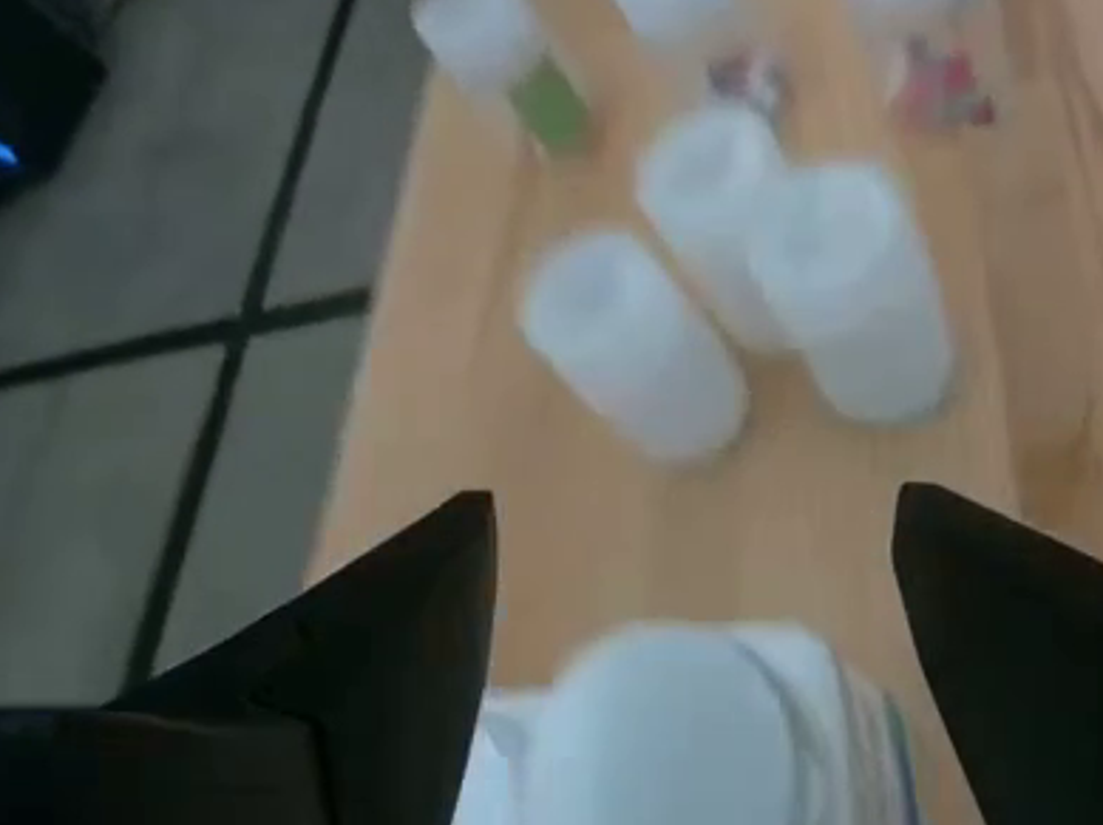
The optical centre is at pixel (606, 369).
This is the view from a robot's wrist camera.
Give the 3D coordinates of the white bottle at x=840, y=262 relative to the camera origin, in millimeters, with the axis convention x right, y down, z forward.
(44, -20, 173)
